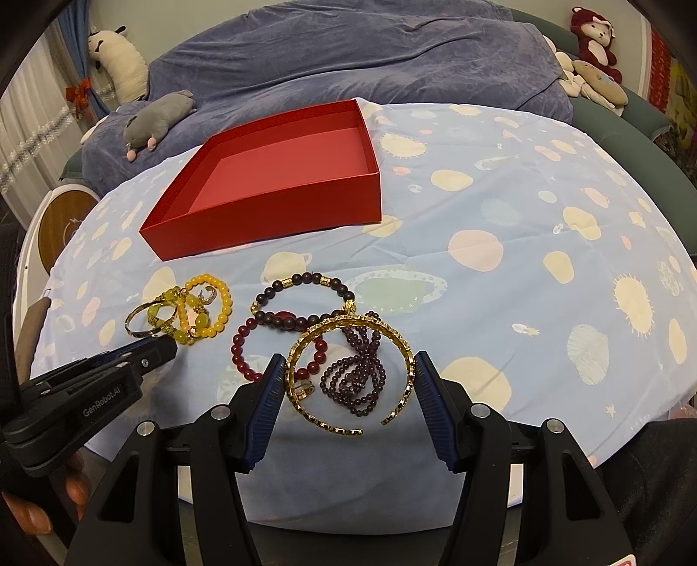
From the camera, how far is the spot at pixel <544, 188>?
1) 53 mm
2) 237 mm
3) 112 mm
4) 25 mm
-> 2) 237 mm
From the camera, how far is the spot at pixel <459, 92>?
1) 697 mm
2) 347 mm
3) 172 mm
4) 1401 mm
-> 1) 697 mm
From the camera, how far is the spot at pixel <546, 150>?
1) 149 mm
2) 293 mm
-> 2) 293 mm
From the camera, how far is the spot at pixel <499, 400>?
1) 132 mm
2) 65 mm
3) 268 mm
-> 1) 132 mm
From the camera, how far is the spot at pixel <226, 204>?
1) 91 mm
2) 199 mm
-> 2) 199 mm
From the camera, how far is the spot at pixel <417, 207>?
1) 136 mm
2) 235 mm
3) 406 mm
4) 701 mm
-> 2) 235 mm
